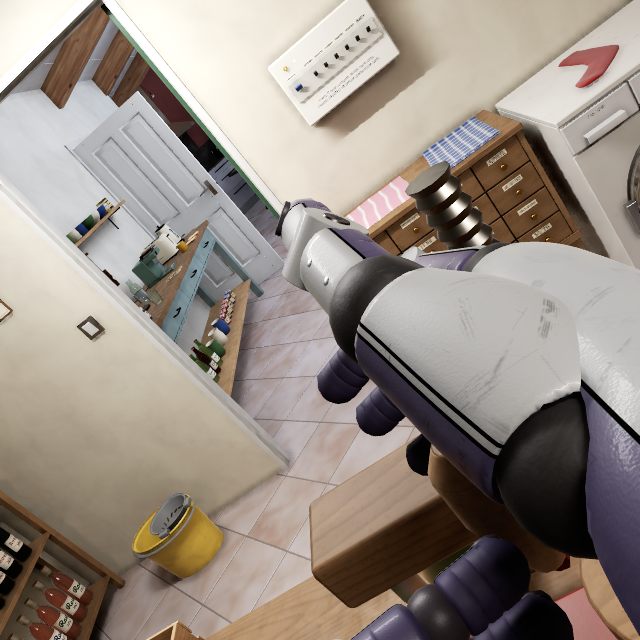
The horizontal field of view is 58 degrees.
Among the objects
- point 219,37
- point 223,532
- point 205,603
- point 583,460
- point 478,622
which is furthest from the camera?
point 223,532

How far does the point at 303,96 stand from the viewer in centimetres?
203.3

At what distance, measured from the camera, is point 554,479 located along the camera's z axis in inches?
2.94

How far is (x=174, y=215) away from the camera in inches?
208.86

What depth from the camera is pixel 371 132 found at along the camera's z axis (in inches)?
86.05

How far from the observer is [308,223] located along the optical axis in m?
0.14

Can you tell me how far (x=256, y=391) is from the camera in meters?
3.80

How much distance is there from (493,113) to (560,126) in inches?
16.47

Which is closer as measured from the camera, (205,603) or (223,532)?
(205,603)

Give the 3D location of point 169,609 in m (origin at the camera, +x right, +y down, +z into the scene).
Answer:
(-0.690, 1.327, 2.624)

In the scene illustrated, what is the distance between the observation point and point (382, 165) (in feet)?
7.35

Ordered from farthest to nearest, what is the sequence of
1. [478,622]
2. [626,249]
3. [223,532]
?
1. [223,532]
2. [626,249]
3. [478,622]

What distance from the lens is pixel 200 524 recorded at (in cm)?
267.2

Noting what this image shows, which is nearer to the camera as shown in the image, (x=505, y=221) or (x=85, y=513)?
(x=505, y=221)

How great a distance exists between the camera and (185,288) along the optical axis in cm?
391.5

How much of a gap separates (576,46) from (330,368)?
2.29 metres

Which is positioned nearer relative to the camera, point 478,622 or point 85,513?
point 478,622

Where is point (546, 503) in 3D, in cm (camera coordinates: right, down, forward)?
(3.0, 2.4, 7.6)

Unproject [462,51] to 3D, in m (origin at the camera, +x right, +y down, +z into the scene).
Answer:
(0.517, -0.974, 2.077)

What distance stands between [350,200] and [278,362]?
1.84 m

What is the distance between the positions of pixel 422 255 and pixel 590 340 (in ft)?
0.32

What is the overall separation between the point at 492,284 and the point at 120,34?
24.201 feet

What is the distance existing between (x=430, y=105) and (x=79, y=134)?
425.1 cm
